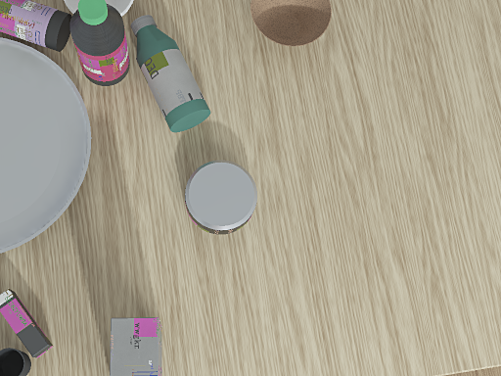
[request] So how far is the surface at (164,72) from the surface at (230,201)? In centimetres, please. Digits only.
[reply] 17.1
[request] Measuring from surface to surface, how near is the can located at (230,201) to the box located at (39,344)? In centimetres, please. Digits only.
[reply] 21.1
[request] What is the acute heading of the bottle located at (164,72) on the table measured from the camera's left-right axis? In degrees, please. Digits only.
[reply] 64
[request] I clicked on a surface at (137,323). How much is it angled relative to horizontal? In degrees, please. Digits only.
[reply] 1
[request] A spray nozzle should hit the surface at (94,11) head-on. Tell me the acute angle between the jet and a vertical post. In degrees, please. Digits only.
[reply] 0
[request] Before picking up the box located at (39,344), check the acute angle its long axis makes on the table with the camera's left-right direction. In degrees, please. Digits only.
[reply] 52
